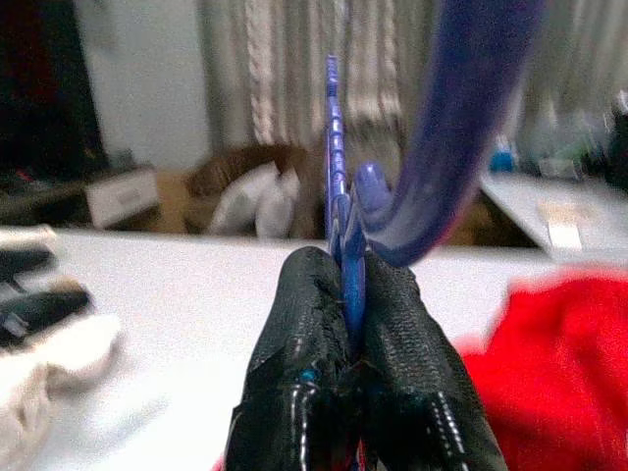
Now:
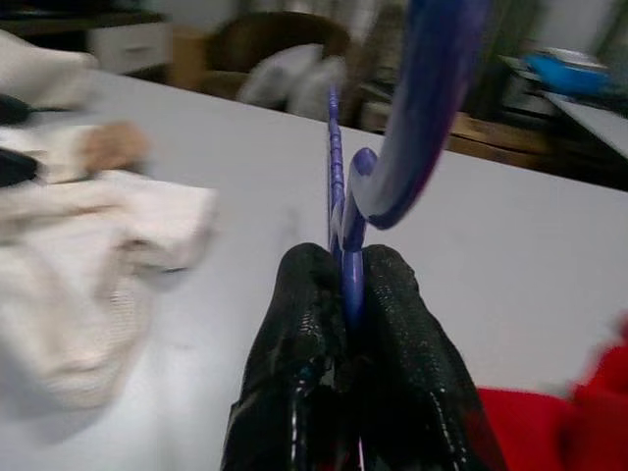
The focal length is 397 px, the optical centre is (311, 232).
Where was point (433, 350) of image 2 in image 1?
on the gripper
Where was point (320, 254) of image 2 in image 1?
on the gripper
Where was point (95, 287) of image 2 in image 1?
[5, 407]
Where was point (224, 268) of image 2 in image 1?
[119, 377]
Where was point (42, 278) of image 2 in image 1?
out of view
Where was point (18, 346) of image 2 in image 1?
out of view
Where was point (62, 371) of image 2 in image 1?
out of view
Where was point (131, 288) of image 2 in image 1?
[36, 404]
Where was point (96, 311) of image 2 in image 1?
out of view
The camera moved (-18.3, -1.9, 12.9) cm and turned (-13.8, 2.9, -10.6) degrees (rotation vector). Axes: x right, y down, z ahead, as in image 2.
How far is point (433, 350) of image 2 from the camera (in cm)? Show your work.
Match in image 1: it moves with the camera, so can't triangulate
Depth by eye ~ 6.2 cm
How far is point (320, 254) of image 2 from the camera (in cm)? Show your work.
Match in image 1: it moves with the camera, so can't triangulate
Depth by eye ~ 8.1 cm
